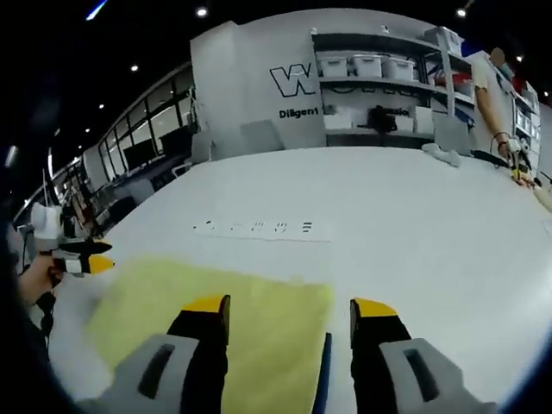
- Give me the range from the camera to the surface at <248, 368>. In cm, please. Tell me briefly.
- Approximately 10.9 cm.
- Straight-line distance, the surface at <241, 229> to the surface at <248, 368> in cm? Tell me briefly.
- About 23.0 cm apart.
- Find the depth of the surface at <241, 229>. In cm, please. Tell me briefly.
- Around 31.0 cm.
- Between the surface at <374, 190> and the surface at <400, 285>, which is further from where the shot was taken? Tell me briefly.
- The surface at <374, 190> is farther.
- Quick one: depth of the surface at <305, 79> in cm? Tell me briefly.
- The surface at <305, 79> sits about 185.2 cm away.
